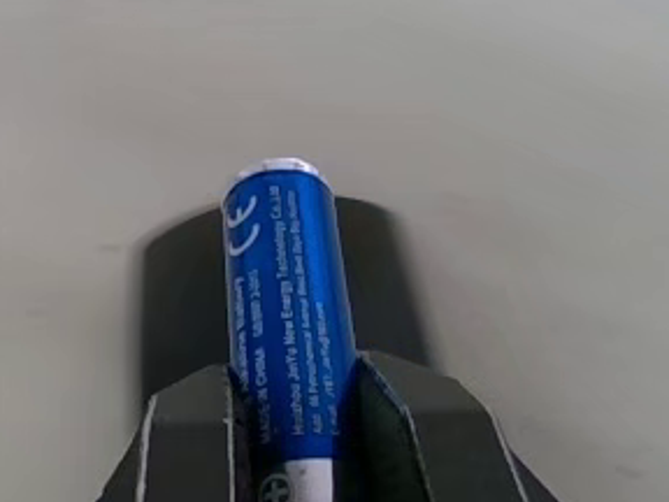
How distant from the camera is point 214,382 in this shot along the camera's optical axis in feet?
0.29

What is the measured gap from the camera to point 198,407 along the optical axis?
8.2 cm

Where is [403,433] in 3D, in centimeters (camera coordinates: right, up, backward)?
(0.6, -1.5, -7.8)

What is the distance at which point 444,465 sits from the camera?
0.07m

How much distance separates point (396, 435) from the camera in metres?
0.08

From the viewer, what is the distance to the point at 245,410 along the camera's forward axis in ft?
0.30

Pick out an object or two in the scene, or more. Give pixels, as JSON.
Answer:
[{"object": "mouse cover", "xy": [182, 307]}]

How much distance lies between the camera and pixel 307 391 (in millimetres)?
93

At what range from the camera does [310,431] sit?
0.295 ft

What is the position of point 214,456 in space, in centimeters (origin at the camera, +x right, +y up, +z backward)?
(-1.0, -1.7, -7.3)

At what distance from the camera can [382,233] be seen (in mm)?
203
